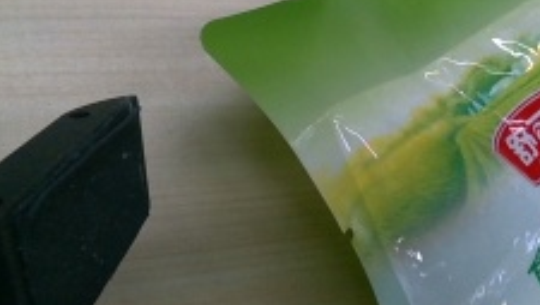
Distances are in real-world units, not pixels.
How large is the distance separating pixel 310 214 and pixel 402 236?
2.9 centimetres

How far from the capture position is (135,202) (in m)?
0.095

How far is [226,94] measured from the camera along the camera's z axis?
5.62 inches

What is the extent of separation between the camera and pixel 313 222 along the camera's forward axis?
0.138m

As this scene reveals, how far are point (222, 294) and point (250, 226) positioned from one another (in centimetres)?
1.7

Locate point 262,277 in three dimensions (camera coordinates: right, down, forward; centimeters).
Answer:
(-0.1, 3.0, 13.1)

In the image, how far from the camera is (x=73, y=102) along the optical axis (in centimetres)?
13.3

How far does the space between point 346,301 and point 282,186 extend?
0.111ft

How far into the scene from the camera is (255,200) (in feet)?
0.448

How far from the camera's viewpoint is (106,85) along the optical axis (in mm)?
136

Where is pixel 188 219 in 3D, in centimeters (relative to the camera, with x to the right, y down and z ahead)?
(-1.9, 1.6, 13.1)

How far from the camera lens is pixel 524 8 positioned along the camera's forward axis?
0.138 m

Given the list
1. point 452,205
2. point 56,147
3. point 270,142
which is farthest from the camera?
point 270,142

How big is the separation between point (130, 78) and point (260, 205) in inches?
1.84

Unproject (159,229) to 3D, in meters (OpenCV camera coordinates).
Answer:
(-0.026, 0.018, 0.129)

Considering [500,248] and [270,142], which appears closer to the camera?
[500,248]

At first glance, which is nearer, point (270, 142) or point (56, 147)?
point (56, 147)

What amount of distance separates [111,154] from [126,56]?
0.060 metres

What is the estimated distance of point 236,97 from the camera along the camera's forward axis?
14.3cm

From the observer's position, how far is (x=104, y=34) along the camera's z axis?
0.459 ft

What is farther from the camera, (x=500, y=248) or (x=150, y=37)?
(x=150, y=37)

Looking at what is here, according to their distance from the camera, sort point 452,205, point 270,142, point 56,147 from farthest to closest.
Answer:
1. point 270,142
2. point 452,205
3. point 56,147
